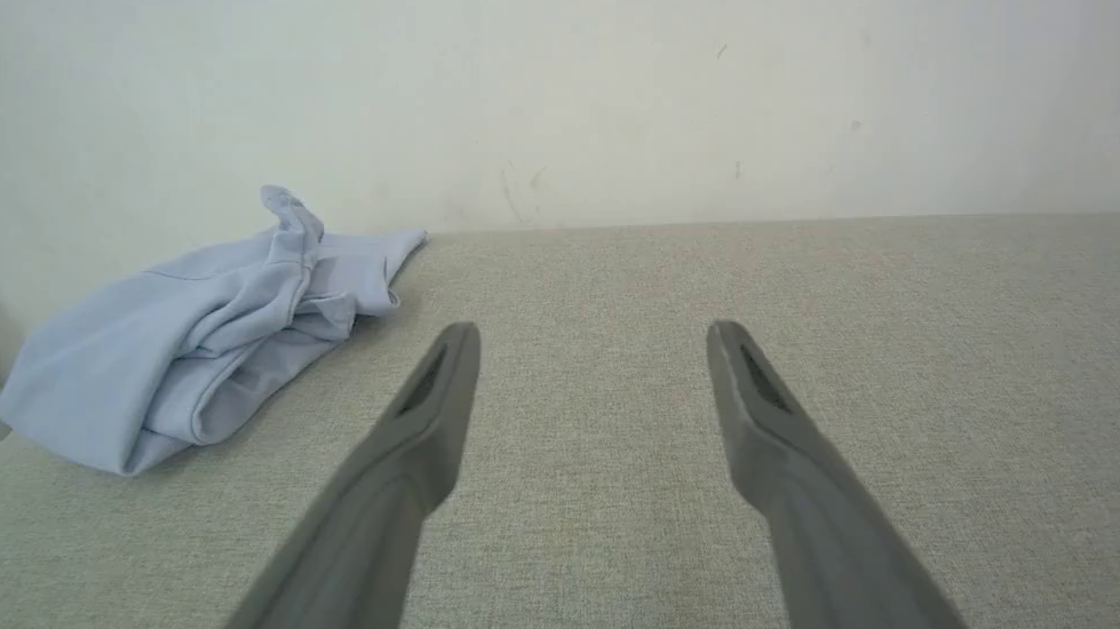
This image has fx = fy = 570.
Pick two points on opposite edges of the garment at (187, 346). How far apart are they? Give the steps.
True span: about 25.9 cm
Opposite edges: (34, 441), (368, 237)
Span in pixels = sqrt((368 - 34)^2 + (441 - 237)^2) = 391 px
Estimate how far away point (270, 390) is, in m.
0.317
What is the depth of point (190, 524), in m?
0.256
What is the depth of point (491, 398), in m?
0.308
